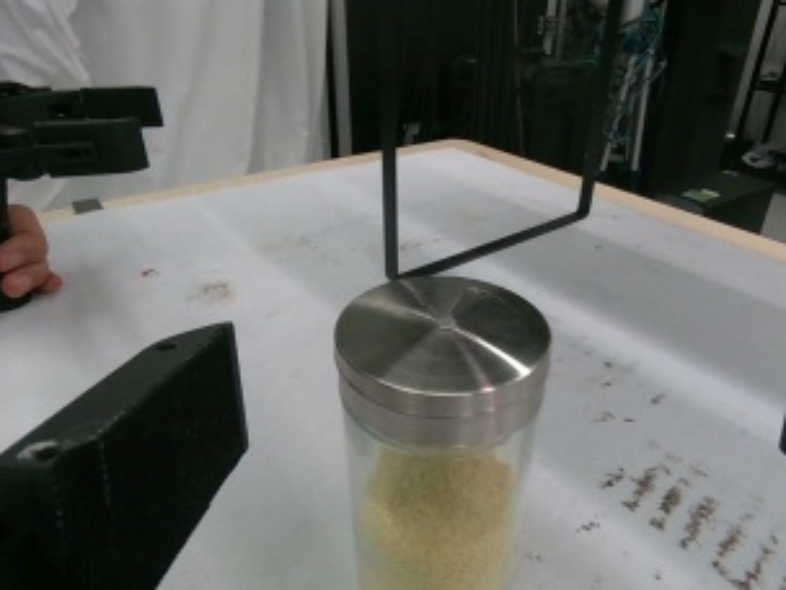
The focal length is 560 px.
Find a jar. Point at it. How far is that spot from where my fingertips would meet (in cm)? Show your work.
Where the fingertips would meet: pixel (504, 341), depth ≈ 11.2 cm
Jar: pixel (443, 438), depth ≈ 11.4 cm
Forward = object depth − fingertip depth = 11.4 − 11.2 = 0.2 cm
Right of the fingertips ≈ -1.2 cm
Down from the fingertips ≈ 2.0 cm
Total distance = √(forward² + right² + down²) = √(0.2² + (-1.2)² + 2.0²) = 2.3 cm
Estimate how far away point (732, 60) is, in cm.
217.0
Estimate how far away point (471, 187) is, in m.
0.520
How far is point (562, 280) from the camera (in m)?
0.368
